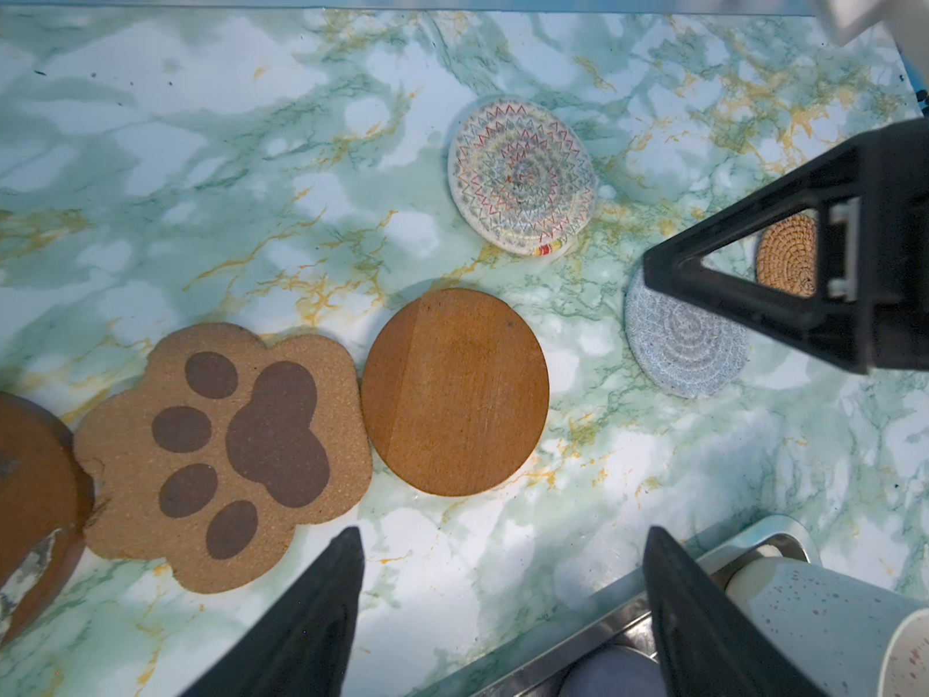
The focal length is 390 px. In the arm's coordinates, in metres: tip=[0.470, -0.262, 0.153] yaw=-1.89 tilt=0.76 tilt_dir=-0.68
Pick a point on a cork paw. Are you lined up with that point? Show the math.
Cork paw: at (223, 456)
Going straight down, the gripper lands at: (422, 479)
Gap right in the picture ~ -0.097 m
Gap up in the picture ~ 0.014 m
Picture right, in the arm's axes = (cos(yaw), sin(yaw)) = (cos(-1.89), sin(-1.89)) = (-0.314, -0.949)
Picture up, in the arm's axes = (-sin(yaw), cos(yaw)) = (0.949, -0.314)
Move = gap right * picture right + gap up * picture up = -0.097 * (-0.314, -0.949) + 0.014 * (0.949, -0.314) = (0.044, 0.088) m
Target = tip + move = (0.470, -0.262) + (0.044, 0.088) = (0.514, -0.174) m
Distance to move = sqrt(0.044**2 + 0.088**2) = 0.098 m
Lined up (within 0.02 m)? 0.098 >= 0.02, so no
